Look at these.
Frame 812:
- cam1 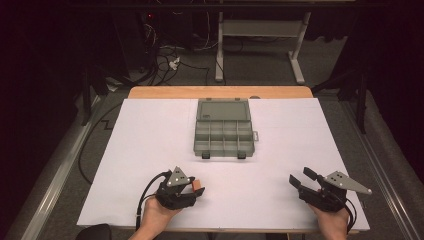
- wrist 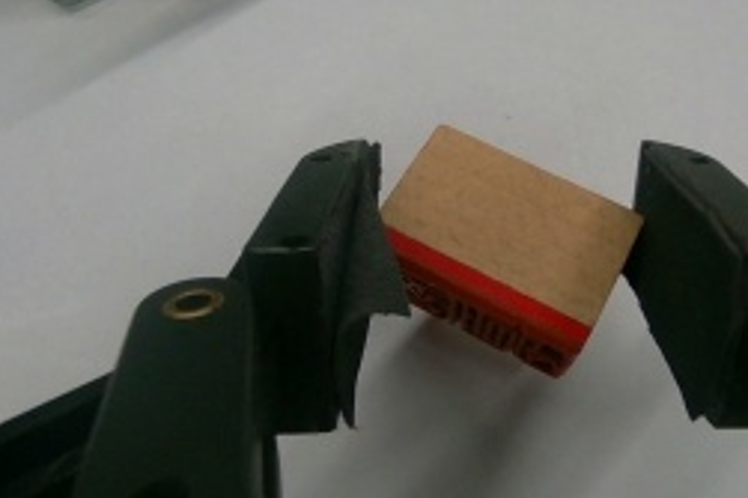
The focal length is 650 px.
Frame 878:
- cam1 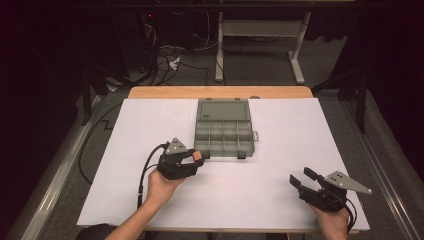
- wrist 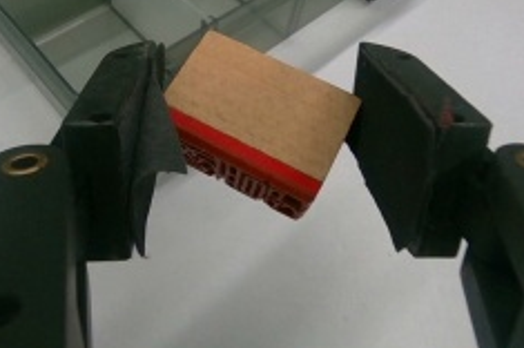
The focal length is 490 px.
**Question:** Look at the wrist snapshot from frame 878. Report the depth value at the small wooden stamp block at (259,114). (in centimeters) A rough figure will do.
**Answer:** ~10 centimetres.

